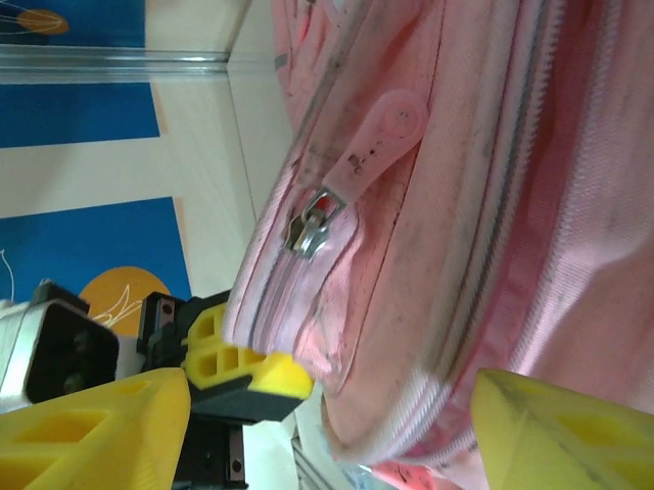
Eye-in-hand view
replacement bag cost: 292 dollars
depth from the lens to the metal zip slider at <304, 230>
9.7 cm.
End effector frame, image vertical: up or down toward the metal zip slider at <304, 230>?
Up.
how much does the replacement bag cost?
292 dollars
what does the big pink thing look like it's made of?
it looks like it's made of woven fabric.
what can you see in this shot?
there's a grubby pink bag with zips, yellow and black gripper parts, and blue panels with orange round shapes on a pale surface.
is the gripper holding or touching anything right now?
the yellow fingers nearest the camera look empty, but another yellow-tipped gripper seems to be touching the edge of the pink bag.
